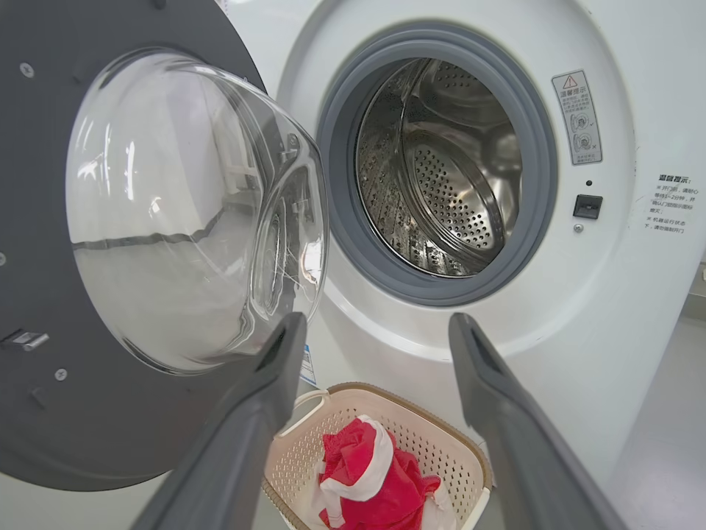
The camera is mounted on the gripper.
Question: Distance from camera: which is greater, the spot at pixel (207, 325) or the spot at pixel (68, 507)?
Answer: The spot at pixel (68, 507)

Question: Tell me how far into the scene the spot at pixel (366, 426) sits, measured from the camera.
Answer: About 475 mm

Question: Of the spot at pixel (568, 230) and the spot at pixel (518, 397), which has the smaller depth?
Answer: The spot at pixel (518, 397)

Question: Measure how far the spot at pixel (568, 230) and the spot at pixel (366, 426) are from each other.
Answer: About 346 mm

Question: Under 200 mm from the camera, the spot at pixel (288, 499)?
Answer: No

